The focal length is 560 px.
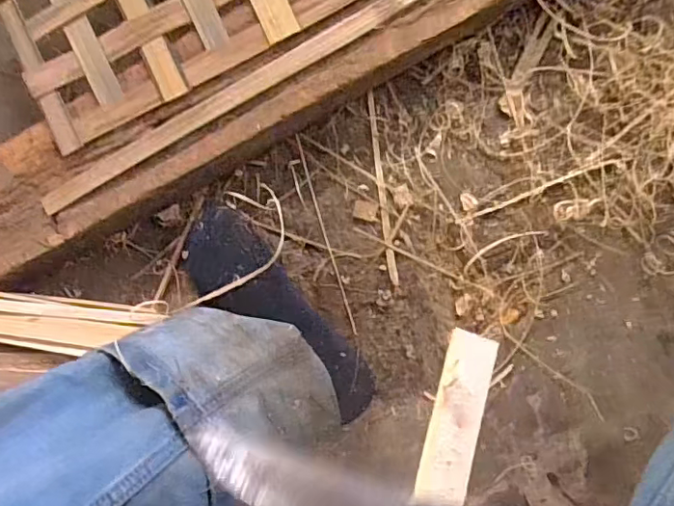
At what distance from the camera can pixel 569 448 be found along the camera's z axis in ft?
1.61

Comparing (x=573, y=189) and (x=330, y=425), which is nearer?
(x=330, y=425)

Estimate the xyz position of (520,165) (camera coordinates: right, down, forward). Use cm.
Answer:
(16.2, -7.7, 50.5)

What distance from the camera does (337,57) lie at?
0.49m

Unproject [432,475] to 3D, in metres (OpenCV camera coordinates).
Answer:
(0.040, 0.094, 0.234)

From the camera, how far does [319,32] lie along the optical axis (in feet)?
1.60

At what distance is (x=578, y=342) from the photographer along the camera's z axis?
49.0 cm

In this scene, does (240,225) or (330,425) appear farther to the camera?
(240,225)

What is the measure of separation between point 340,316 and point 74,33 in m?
0.34

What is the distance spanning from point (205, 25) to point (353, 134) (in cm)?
15.9

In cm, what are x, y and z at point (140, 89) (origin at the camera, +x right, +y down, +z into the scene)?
(-17.5, -14.5, 49.9)

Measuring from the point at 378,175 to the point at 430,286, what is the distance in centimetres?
11.2

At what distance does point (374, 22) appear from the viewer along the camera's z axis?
0.48 m

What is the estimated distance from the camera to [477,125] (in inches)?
20.11

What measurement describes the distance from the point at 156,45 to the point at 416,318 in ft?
1.09

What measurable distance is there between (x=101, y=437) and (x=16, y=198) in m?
0.28

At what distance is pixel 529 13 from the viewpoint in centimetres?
51.1

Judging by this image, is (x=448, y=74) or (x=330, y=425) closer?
(x=330, y=425)

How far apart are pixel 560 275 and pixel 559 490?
187mm

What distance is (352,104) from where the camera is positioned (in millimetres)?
526

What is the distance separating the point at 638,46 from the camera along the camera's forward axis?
0.50 metres
